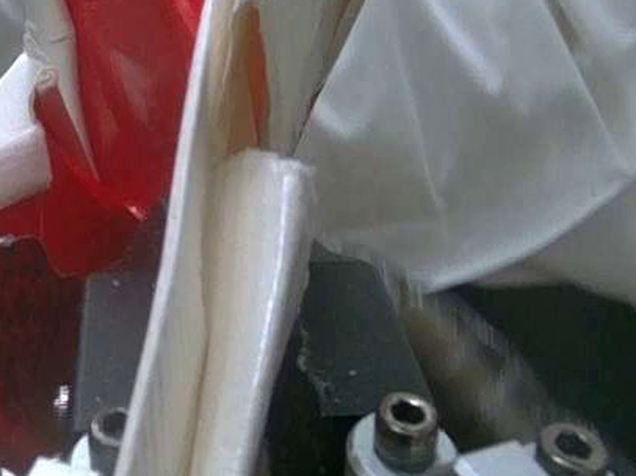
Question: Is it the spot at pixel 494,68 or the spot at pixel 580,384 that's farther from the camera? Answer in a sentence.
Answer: Between the spot at pixel 580,384 and the spot at pixel 494,68, the one that lies farther from the camera is the spot at pixel 580,384.

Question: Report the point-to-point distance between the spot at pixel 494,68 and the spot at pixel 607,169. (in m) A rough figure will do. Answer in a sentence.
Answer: The distance of the spot at pixel 494,68 from the spot at pixel 607,169 is about 0.09m.

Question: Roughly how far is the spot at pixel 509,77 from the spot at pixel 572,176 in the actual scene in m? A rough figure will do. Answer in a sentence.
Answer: The Euclidean distance from the spot at pixel 509,77 to the spot at pixel 572,176 measures 0.06m.

